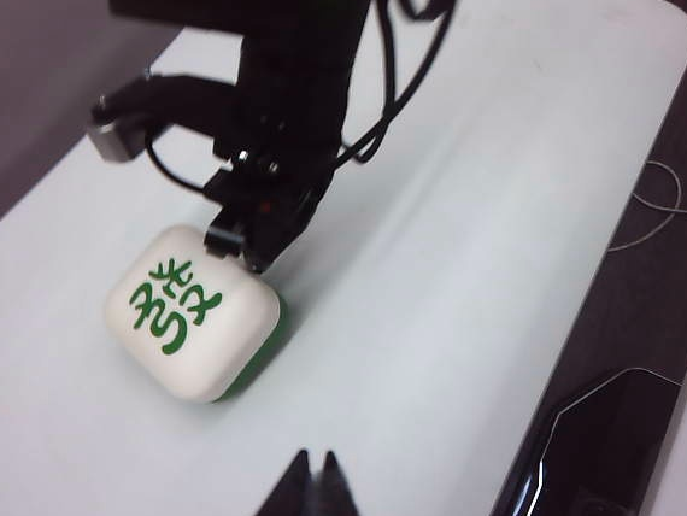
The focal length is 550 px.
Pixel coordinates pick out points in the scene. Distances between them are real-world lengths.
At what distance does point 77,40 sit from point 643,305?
3.565ft

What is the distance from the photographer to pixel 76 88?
0.86 metres

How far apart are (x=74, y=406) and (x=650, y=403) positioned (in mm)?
820

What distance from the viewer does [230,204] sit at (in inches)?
11.00

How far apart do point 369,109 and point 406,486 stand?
1.006ft

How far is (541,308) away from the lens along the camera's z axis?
0.38 meters

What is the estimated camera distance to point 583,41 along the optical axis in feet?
1.59

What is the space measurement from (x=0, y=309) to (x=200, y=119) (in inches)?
10.25

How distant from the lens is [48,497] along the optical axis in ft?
1.19

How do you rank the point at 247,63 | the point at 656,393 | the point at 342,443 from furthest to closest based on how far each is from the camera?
1. the point at 656,393
2. the point at 342,443
3. the point at 247,63

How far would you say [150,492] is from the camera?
0.35 m

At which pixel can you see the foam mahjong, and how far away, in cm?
(187, 311), 34.3 cm

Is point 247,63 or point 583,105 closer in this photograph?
point 247,63

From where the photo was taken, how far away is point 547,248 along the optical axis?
39.8 centimetres

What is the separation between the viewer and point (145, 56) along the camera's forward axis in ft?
3.09

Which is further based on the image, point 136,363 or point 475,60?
point 475,60

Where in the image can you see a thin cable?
(675, 210)

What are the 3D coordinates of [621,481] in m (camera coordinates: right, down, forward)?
(0.408, 0.328, 0.794)

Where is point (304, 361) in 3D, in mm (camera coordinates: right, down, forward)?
(-27, 71, 381)
